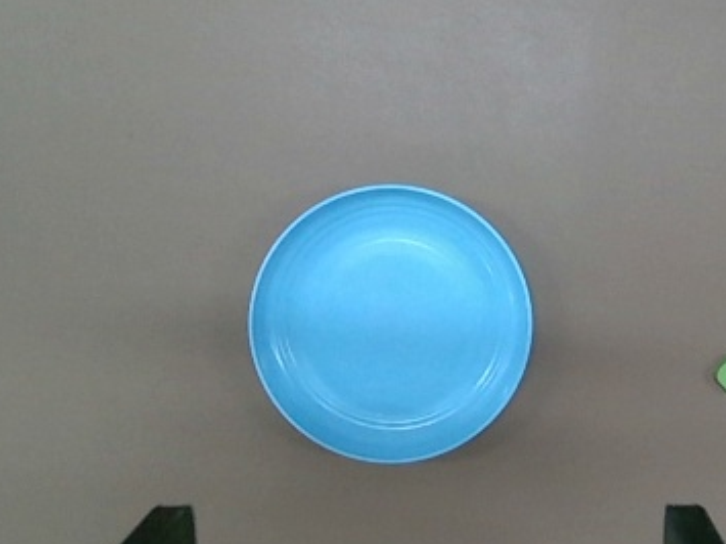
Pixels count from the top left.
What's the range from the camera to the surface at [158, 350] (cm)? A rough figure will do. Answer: 61 centimeters
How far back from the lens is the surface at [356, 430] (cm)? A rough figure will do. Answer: 59 centimeters
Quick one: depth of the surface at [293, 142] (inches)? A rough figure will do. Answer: 23 inches
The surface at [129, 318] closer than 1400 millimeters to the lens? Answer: yes
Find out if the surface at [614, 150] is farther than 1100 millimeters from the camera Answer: no
